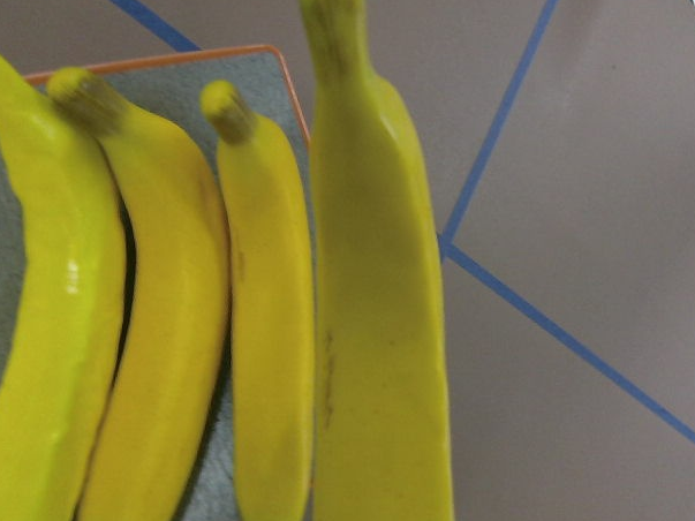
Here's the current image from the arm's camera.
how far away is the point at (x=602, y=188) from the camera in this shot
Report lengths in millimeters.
433
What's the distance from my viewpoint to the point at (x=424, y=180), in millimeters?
131
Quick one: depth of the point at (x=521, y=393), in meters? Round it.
0.38
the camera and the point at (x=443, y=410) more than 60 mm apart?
yes
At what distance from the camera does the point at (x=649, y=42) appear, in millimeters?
473
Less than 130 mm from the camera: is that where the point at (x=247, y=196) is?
no
